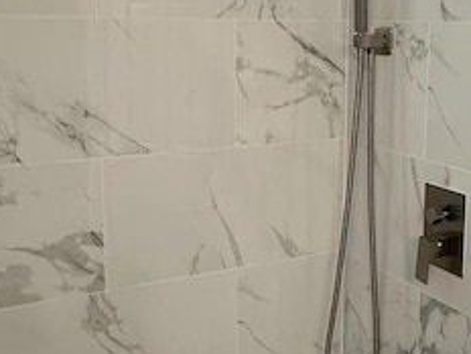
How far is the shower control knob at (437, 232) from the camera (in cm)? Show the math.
Edges: (431, 184), (427, 281)
Physical size ≈ 22.2 cm
Apparent size = sqrt((431 - 427)^2 + (281 - 184)^2) = 97 px
Focal length ≈ 680 px
Distance from the camera = focal length * physical size / apparent size = 680 * 22.2 / 97 = 155.6 cm
